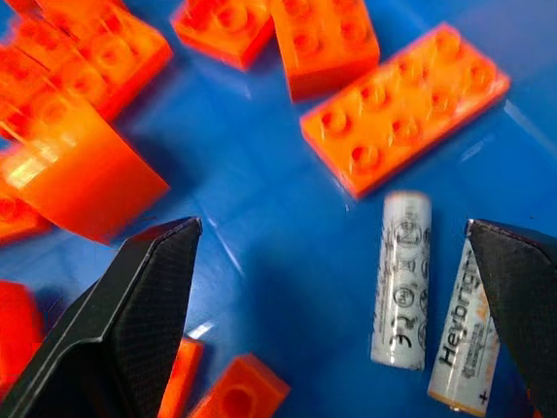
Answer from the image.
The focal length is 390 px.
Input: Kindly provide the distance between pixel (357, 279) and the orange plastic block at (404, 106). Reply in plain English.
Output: Straight-line distance, pixel (357, 279) to the orange plastic block at (404, 106): 5.7 cm.
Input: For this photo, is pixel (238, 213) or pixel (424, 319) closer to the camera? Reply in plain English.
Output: Of pixel (238, 213) and pixel (424, 319), the lower depth value goes to pixel (424, 319).
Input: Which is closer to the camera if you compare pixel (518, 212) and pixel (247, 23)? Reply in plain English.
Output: The nearer to the camera, of pixel (518, 212) and pixel (247, 23), is pixel (518, 212).
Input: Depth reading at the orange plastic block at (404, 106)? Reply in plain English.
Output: The camera is separated from the orange plastic block at (404, 106) by 12.1 cm.
